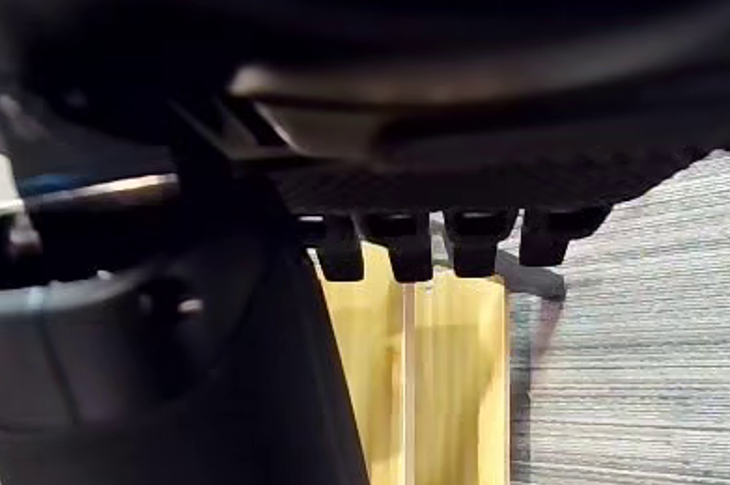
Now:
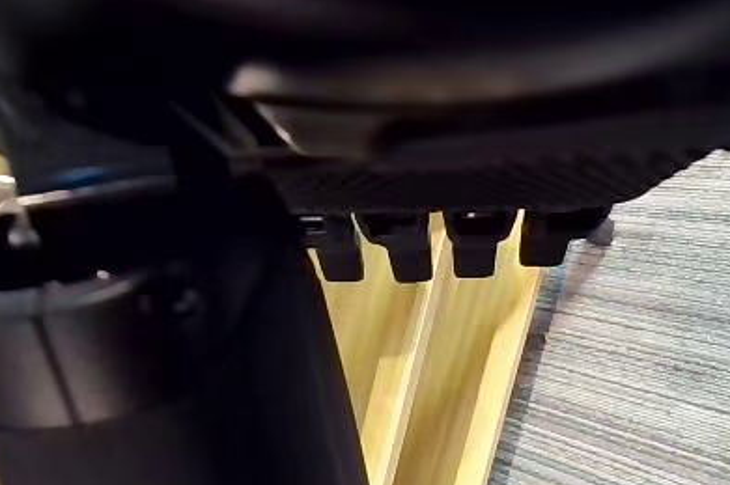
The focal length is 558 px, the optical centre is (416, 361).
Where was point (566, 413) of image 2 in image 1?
[570, 464]
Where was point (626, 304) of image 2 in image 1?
[596, 348]
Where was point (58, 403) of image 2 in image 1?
on the gripper
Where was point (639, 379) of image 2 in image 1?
[630, 416]
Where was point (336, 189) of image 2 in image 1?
on the gripper
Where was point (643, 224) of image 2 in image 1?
[590, 272]
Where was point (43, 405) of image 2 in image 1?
on the gripper
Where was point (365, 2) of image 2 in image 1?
on the gripper
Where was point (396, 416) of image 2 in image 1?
out of view
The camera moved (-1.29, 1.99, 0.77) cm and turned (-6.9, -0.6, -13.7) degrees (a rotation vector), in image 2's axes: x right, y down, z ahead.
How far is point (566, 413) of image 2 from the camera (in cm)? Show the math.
Same point in image 1: (570, 464)
Lens distortion: small
With the camera's turn undone = (570, 464) rotated by (6.9, 0.6, 13.7) degrees = (553, 430)
Parallax in y = 430 - 413 = 17 px
Pixels from centre = 430 - 361 = 69 px
Depth = (focal length * move down - pixels from centre * move ahead) / parallax = (558 * 1.99 - 69 * 0.77) / 17 = (1110.42 - 53.13) / 17 = 1057.29 / 17 = 62.2 cm
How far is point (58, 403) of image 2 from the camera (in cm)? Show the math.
Same point in image 1: it moves with the camera, so can't triangulate
Depth ~ 4.3 cm
